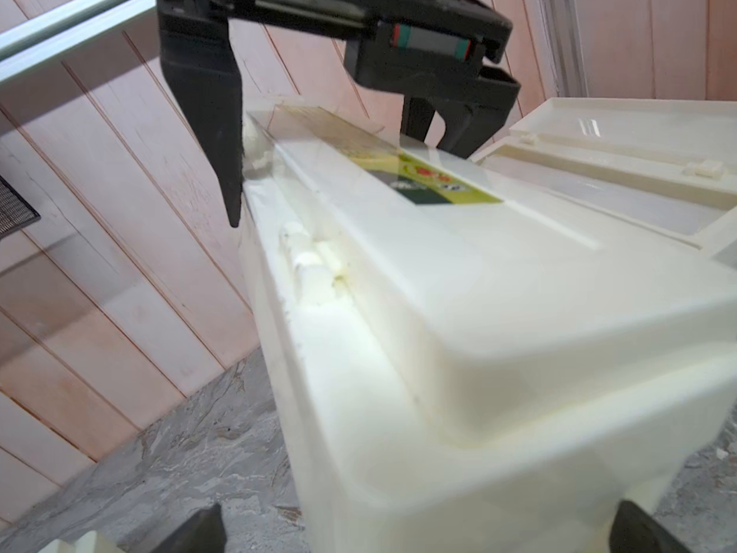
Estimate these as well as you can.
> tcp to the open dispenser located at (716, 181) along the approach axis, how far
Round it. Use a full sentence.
For the fingertips to be even with the open dispenser located at (716, 181), the arm must advance 23cm.
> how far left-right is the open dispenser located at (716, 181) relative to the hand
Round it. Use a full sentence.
To line the gripper up with the open dispenser located at (716, 181), it needs to move 22cm to the right.
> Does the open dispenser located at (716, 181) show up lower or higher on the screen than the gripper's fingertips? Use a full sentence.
In the image, the open dispenser located at (716, 181) appears higher than the gripper's fingertips.
